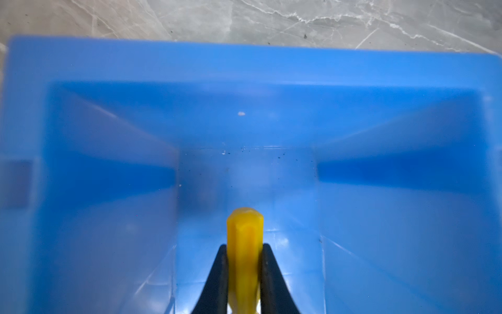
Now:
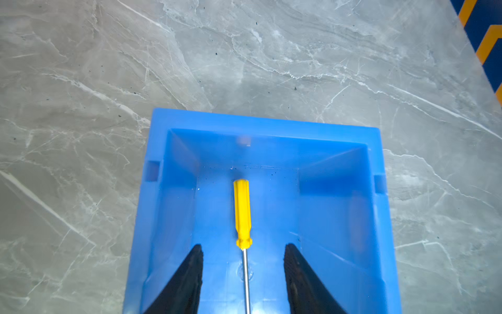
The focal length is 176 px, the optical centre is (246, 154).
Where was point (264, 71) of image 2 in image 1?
[261, 14]
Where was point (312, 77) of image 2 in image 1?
[327, 20]
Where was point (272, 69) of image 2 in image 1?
[273, 10]
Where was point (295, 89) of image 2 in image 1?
[305, 36]
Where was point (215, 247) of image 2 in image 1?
[207, 260]
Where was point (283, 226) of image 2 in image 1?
[297, 224]
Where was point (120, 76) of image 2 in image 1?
[54, 28]
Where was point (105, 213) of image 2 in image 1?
hidden
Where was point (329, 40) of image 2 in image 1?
out of view
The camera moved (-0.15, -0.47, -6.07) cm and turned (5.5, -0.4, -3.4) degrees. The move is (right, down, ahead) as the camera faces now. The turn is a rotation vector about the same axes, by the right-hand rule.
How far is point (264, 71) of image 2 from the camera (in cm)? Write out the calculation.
Same point in image 1: (261, 14)
Lens distortion: small, but non-square pixels can throw off triangulation
Estimated depth ~ 25.4 cm
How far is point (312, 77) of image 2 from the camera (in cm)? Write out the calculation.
Same point in image 1: (327, 20)
Lens distortion: small, but non-square pixels can throw off triangulation
Estimated depth ~ 26.1 cm
